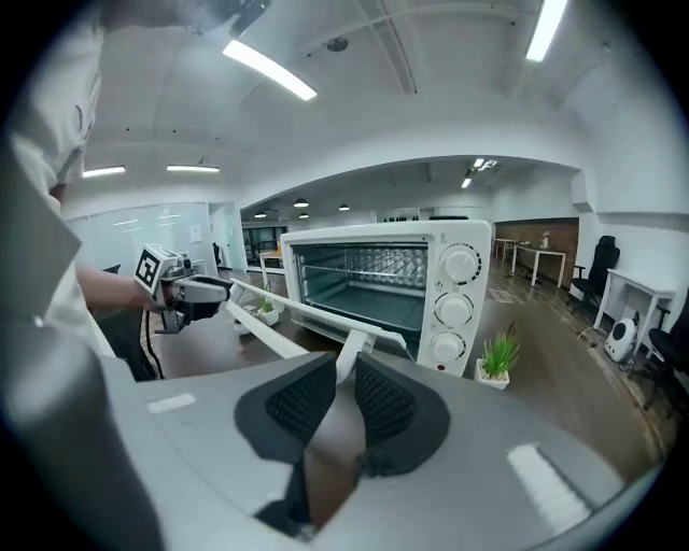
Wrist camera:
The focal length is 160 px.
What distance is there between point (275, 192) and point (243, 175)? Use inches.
66.8 inches.
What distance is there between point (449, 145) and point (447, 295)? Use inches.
108.8 inches.
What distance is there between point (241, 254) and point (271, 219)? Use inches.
66.2 inches.
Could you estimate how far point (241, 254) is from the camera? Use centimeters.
487.2 centimeters.
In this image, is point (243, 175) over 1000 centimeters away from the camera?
No.
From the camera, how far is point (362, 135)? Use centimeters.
228.2 centimeters.
